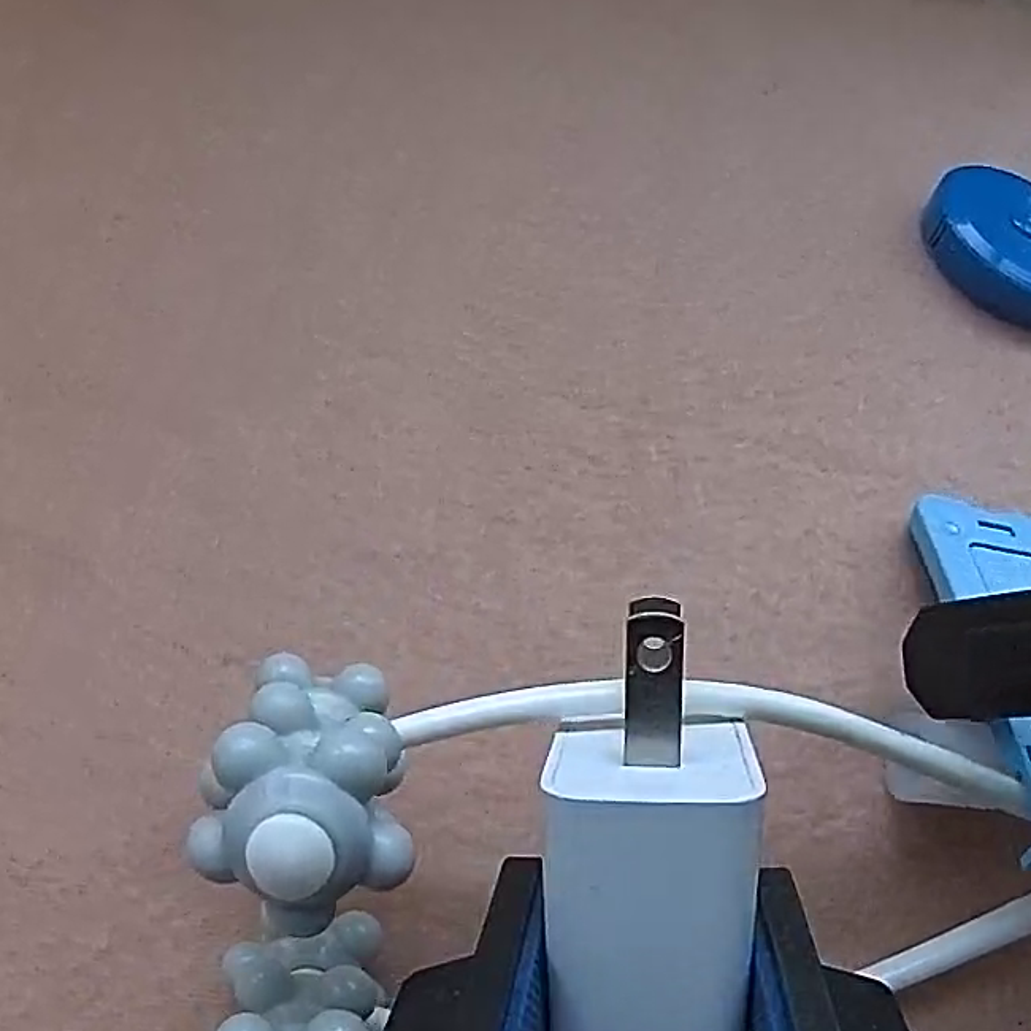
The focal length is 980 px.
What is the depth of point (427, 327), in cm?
17.9
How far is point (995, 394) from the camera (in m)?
0.206
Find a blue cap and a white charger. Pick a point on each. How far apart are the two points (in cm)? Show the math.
Blue cap: pixel (998, 235), depth ≈ 21.3 cm
White charger: pixel (654, 814), depth ≈ 9.9 cm
Offset in the image plane ≈ 14.3 cm
Depth offset = 21.3 - 9.9 = 11.4 cm
Distance = sqrt(offset in the image plane^2 + depth offset^2) = sqrt(14.3^2 + 11.4^2) = 18.3 cm
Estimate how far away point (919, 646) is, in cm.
14.7
